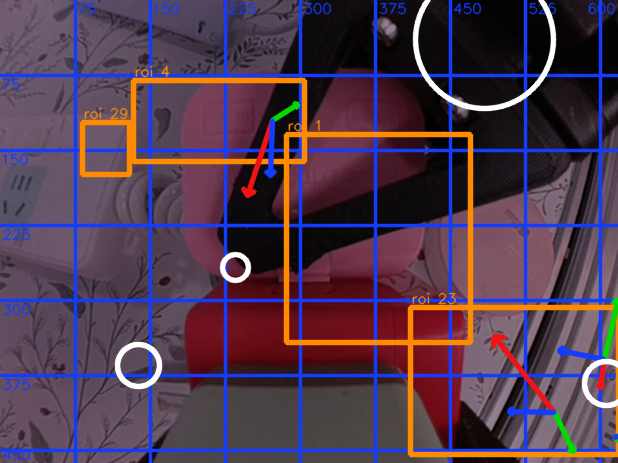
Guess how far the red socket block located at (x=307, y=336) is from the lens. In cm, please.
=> Roughly 7.7 cm.
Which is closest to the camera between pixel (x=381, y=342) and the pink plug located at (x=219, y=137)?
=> Pixel (x=381, y=342).
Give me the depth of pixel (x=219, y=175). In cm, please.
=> Roughly 9.9 cm.
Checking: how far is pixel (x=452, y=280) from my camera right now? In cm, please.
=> Roughly 25.1 cm.
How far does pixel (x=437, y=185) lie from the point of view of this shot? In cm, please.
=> Roughly 8.0 cm.
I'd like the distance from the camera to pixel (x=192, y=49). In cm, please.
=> Roughly 30.0 cm.
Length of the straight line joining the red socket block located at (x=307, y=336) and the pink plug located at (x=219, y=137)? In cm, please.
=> Roughly 5.4 cm.
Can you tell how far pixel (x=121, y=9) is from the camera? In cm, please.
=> Roughly 27.7 cm.
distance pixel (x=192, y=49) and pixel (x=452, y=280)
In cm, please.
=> Roughly 27.0 cm.
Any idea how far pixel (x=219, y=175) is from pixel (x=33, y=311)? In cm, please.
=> Roughly 23.0 cm.
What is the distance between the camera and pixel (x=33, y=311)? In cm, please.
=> Roughly 23.4 cm.
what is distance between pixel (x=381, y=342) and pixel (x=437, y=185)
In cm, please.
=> Roughly 3.4 cm.
